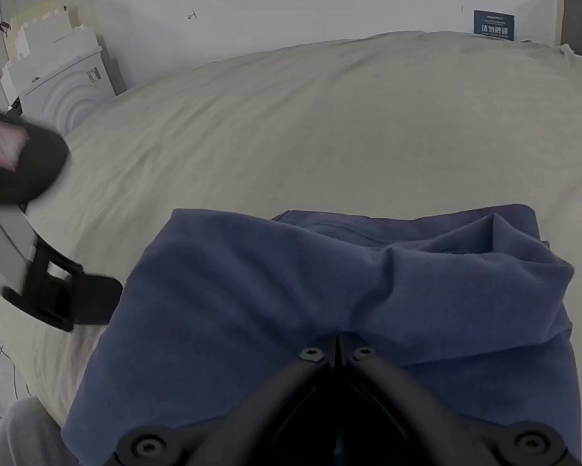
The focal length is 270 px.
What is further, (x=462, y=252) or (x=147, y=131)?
(x=147, y=131)

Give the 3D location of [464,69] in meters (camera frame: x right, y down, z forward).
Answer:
(0.285, -0.282, 0.337)

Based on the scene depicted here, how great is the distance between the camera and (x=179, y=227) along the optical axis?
154mm

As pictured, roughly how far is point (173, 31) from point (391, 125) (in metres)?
1.35

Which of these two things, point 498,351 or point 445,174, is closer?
point 498,351

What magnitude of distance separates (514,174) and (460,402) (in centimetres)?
18.3

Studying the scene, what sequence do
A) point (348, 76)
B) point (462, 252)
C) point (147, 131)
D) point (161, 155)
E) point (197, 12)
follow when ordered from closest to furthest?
point (462, 252) < point (161, 155) < point (348, 76) < point (147, 131) < point (197, 12)

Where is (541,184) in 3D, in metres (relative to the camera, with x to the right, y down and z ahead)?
(0.198, -0.037, 0.149)

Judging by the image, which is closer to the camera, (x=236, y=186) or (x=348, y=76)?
(x=236, y=186)

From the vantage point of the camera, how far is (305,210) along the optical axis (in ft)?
0.65

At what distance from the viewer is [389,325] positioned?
10.5 centimetres

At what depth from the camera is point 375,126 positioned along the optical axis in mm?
257

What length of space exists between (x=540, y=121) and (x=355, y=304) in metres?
0.31

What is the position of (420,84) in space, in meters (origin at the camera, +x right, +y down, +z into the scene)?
(0.175, -0.210, 0.311)

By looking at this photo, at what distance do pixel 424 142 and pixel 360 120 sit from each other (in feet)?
0.27

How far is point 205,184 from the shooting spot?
25.8 cm

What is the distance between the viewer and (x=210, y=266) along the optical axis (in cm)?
14.0

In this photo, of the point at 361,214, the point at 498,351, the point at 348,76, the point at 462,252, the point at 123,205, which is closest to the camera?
the point at 498,351

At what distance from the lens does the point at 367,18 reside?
78.9 cm

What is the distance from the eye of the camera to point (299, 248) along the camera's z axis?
130 mm

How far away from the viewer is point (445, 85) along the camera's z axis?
0.30 m

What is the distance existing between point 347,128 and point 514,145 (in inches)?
6.83

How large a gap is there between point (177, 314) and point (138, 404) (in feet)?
0.18
